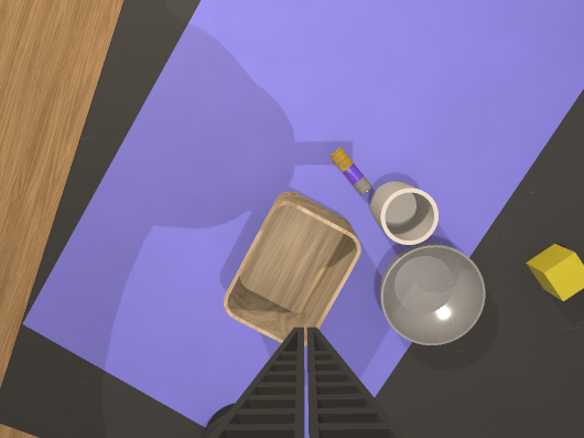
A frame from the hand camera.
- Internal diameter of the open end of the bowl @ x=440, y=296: 9.4 cm
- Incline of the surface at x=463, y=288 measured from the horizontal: 45 deg
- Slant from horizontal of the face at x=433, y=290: 0 deg
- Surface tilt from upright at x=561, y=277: 90 deg
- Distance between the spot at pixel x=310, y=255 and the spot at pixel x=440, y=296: 13.9 cm
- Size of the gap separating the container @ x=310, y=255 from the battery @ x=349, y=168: 2.9 cm
